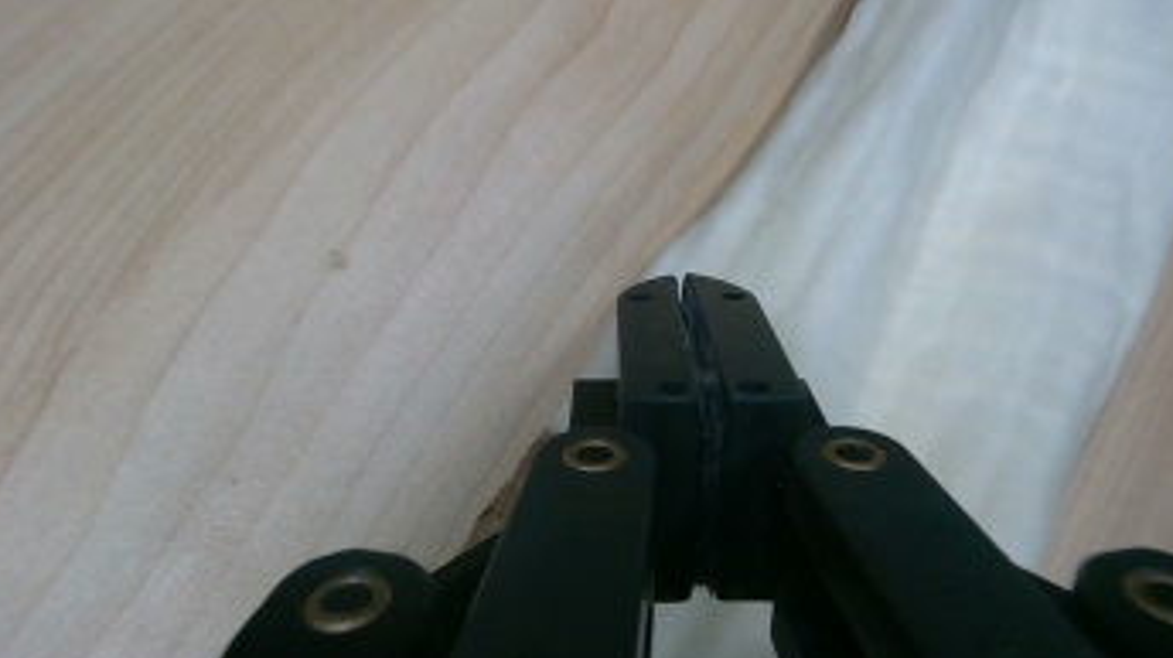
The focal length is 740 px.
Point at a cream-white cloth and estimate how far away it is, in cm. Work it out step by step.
Position in the image: (942, 223)
Endpoints: (850, 21), (1165, 260)
Size in pixels = sqrt((1165 - 850)^2 + (260 - 21)^2) = 395 px
Actual size ≈ 8.0 cm
Distance = focal length * actual size / size in pixels = 740 * 8.0 / 395 = 15.0 cm
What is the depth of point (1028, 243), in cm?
14.2
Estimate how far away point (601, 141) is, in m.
0.14
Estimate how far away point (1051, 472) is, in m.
0.13
